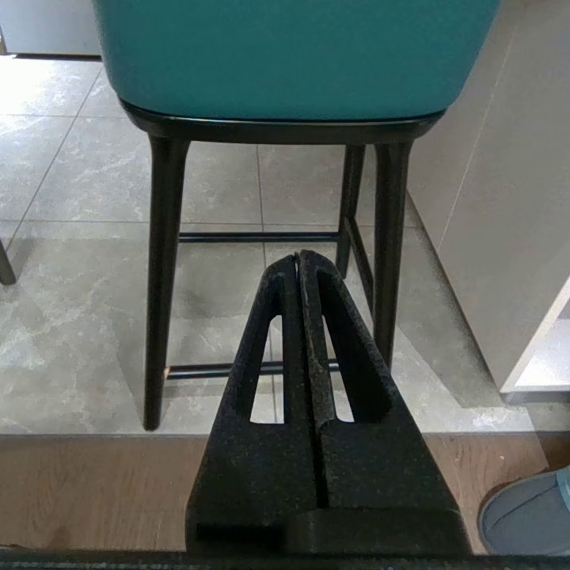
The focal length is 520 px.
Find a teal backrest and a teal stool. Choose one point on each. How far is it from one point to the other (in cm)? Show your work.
Teal backrest: pixel (305, 60), depth ≈ 46.6 cm
Teal stool: pixel (256, 72), depth ≈ 47.2 cm
Difference in the image plane ≈ 4.5 cm
Depth difference = 47.2 − 46.6 = 0.6 cm
Straight-line distance = √(difference in the image plane² + depth difference²) = √(4.5² + 0.6²) = 4.5 cm
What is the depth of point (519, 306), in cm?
79.1
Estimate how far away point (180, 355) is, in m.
1.00
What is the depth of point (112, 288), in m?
1.14
